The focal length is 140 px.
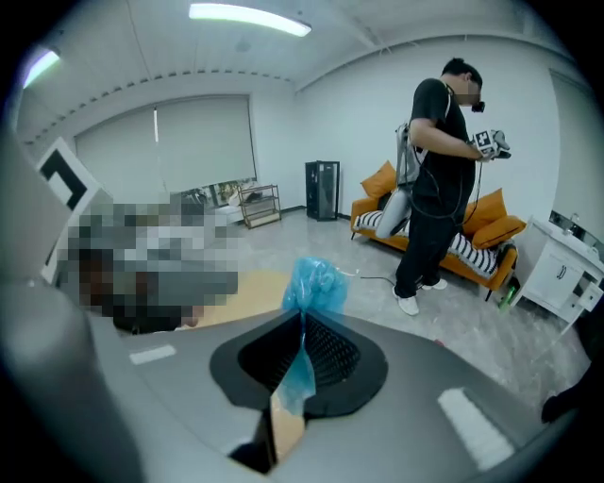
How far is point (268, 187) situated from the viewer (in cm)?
248.2

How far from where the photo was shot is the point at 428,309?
799 mm

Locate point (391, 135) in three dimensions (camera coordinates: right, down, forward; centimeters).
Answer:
(112.3, -134.6, 143.2)

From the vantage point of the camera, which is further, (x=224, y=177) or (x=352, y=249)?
(x=224, y=177)

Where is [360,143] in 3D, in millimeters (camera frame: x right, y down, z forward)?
(834, -1430, 1822)

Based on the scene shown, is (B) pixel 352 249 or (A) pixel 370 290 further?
(B) pixel 352 249

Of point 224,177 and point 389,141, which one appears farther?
point 224,177

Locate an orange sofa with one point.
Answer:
[463, 270]

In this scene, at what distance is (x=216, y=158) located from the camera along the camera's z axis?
7.134ft

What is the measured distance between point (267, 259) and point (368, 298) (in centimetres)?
110.4

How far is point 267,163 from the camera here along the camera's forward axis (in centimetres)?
262.0

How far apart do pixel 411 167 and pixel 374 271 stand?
97.4 centimetres

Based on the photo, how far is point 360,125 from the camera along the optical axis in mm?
1694

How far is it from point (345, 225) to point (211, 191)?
2548 millimetres

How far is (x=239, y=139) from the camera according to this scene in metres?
2.24

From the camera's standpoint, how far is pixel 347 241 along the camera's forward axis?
72.84 inches

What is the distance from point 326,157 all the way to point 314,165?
15.13 inches

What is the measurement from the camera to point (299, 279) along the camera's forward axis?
11.1cm
